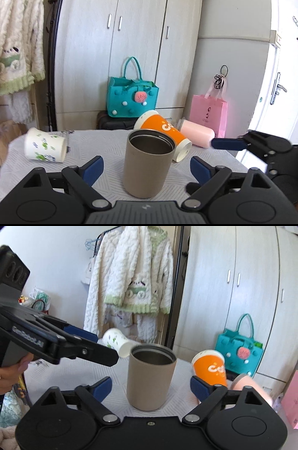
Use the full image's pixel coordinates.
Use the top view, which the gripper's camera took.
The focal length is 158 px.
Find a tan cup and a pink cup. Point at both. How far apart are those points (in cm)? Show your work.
Tan cup: pixel (146, 166), depth ~ 21.5 cm
Pink cup: pixel (198, 134), depth ~ 42.8 cm
Gap across the image ~ 14.9 cm
Depth gap = 42.8 - 21.5 = 21.3 cm
Straight-line distance = sqrt(gap across the image**2 + depth gap**2) = sqrt(14.9**2 + 21.3**2) = 26.0 cm
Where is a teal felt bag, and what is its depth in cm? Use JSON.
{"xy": [131, 98], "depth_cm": 88.6}
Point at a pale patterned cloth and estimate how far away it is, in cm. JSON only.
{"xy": [105, 143], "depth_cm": 38.8}
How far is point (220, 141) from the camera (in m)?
0.212
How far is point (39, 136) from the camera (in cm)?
25.8
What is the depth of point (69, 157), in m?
0.309
